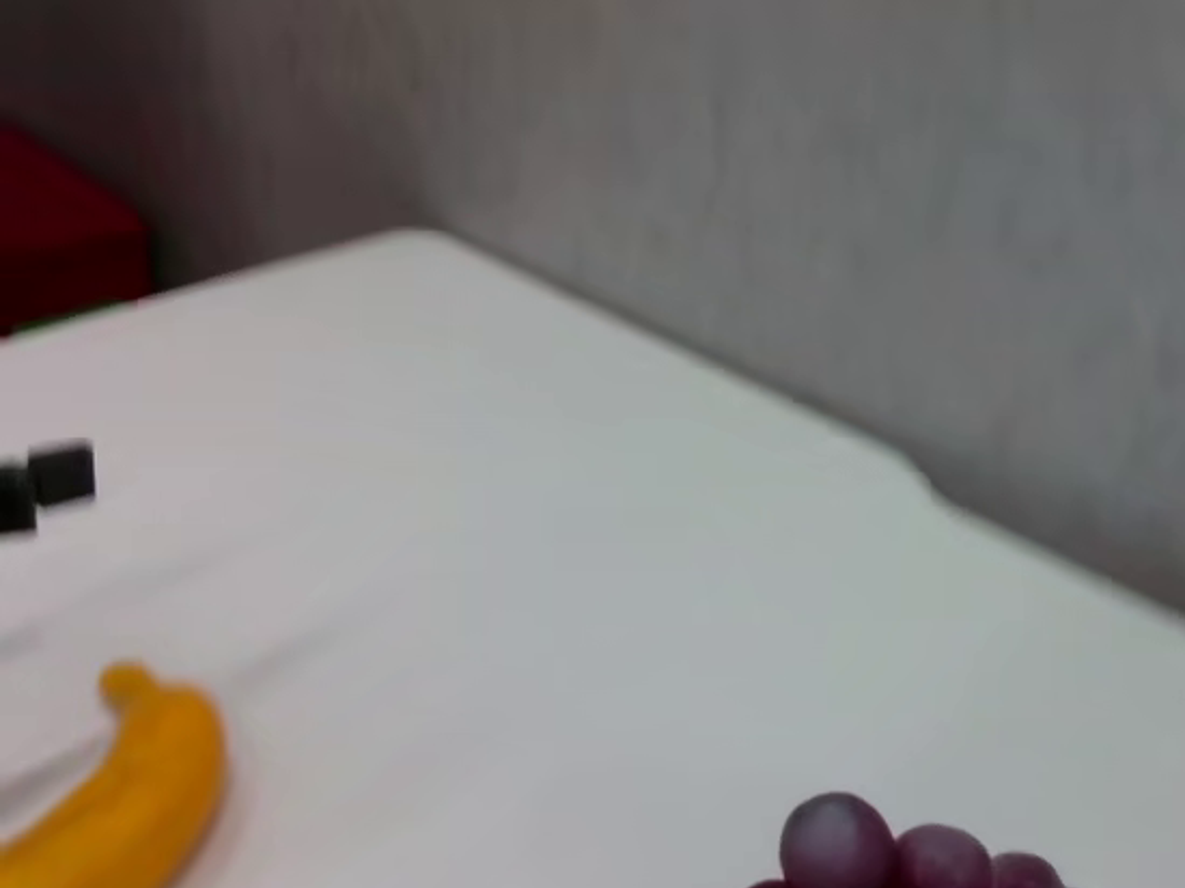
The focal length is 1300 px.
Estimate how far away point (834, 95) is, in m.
0.638
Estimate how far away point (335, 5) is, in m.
0.870
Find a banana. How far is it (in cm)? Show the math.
Pixel: (98, 861)
Endpoints: (52, 810), (170, 881)
Span in the image = sqrt((170 - 52)**2 + (881 - 810)**2) = 138 px
Actual span ~ 4.1 cm
Depth = focal length * actual span / span in the image = 1300 * 4.1 / 138 = 38.6 cm
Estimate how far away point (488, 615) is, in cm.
53.1
